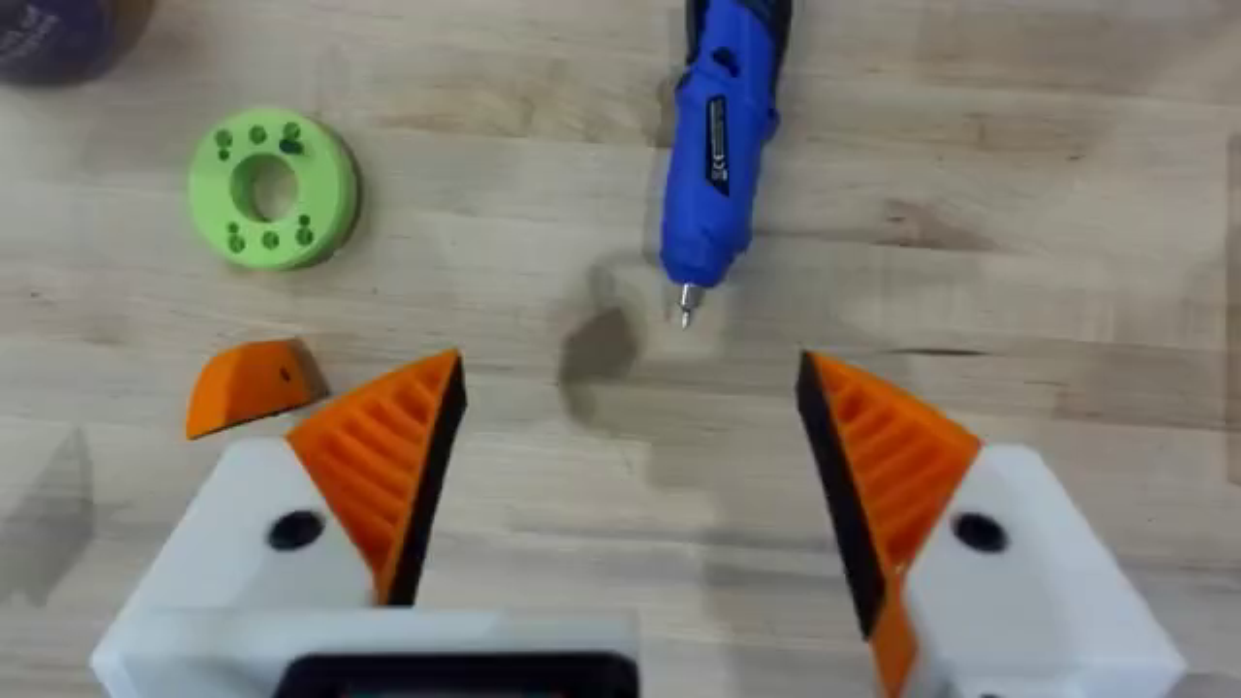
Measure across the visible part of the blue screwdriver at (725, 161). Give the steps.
Physical size ≈ 4.5 cm
Edge pixels: (672, 155), (759, 166)
Size in pixels = √((759 - 672)² + (166 - 155)²) = 88 px
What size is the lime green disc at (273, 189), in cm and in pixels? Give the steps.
Physical size ≈ 9.0 cm
Edge pixels: (190, 189), (357, 189)
Size in pixels = 357 - 190 = 167 px
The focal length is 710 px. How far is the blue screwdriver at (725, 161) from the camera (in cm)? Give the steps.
Distance from the camera = focal length · physical size / size in pixels = 710 · 4.5 / 88 = 36.3 cm
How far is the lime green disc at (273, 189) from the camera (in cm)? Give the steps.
Distance from the camera = focal length · physical size / size in pixels = 710 · 9.0 / 167 = 38.3 cm
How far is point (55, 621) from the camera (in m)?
0.429
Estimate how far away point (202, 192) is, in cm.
39.0
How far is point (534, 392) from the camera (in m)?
0.414
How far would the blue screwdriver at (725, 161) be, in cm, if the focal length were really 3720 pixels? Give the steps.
Distance from the camera = focal length · physical size / size in pixels = 3720 · 4.5 / 88 = 190.2 cm
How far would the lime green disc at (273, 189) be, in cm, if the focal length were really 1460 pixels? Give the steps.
Distance from the camera = focal length · physical size / size in pixels = 1460 · 9.0 / 167 = 78.7 cm
